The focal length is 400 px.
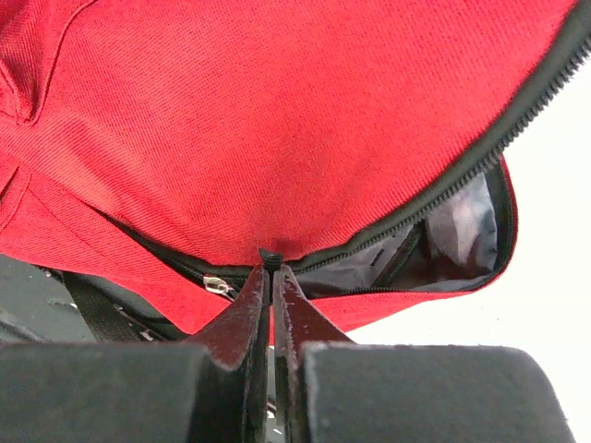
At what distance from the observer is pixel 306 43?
0.134 m

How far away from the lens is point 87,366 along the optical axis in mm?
32

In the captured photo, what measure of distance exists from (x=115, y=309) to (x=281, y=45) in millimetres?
249

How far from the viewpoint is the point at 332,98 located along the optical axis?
0.139 m

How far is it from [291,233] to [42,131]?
115 mm

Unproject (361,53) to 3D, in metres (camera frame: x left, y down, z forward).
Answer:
(-0.021, -0.054, 0.130)

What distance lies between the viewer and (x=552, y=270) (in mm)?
346

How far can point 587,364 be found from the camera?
0.341 m

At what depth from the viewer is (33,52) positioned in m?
0.159

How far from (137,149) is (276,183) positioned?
59 millimetres

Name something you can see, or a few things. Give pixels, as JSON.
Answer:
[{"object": "zip slider", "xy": [217, 285]}]

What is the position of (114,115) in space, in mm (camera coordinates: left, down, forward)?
(73, -43, 157)

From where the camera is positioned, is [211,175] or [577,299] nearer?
[211,175]

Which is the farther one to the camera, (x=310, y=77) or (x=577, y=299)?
(x=577, y=299)

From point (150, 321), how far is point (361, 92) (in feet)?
0.788

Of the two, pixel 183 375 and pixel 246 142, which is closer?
pixel 183 375

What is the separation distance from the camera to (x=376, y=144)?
13.9cm

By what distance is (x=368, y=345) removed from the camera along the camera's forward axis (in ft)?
0.113
